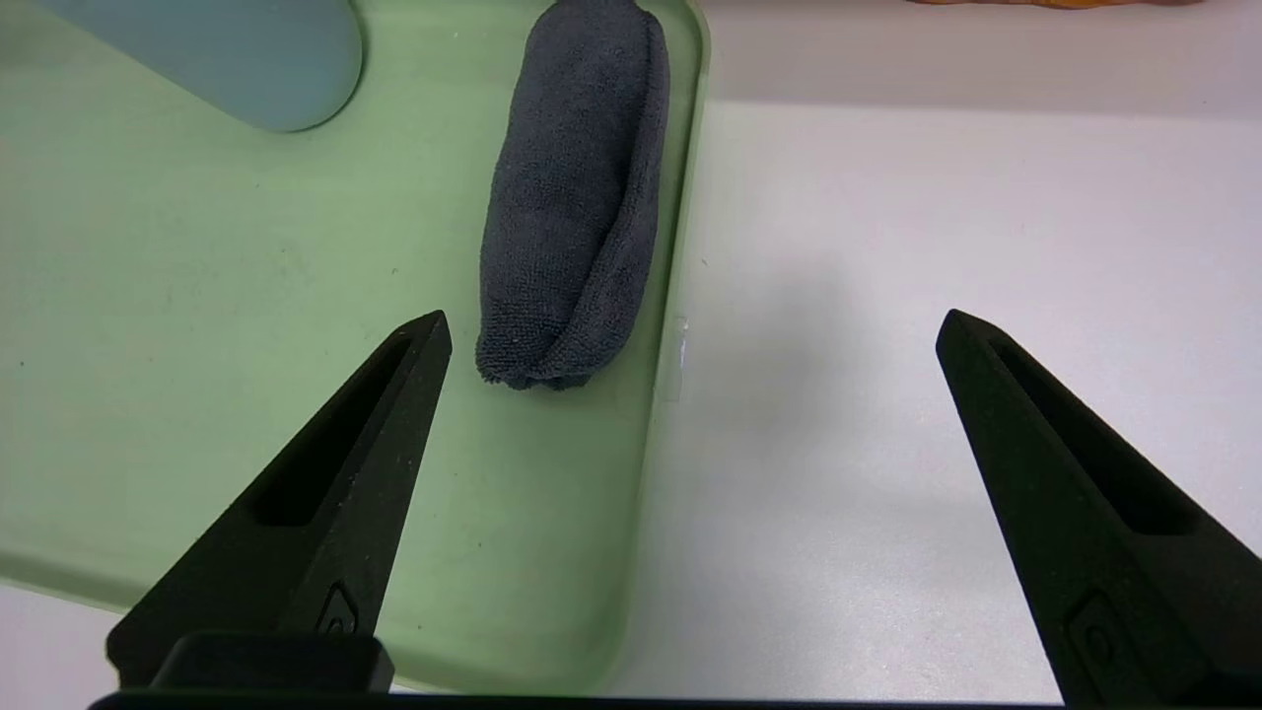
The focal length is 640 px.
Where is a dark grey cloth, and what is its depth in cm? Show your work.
Position in the image: (572, 220)
Edge pixels: (492, 180), (657, 208)
Apparent size = sqrt((657 - 492)^2 + (208 - 180)^2) = 167 px
Real size ≈ 5.3 cm
Depth = focal length * real size / apparent size = 640 * 5.3 / 167 = 20.3 cm
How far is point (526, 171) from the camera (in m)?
0.195
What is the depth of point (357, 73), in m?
0.269
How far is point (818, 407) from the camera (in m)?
0.221
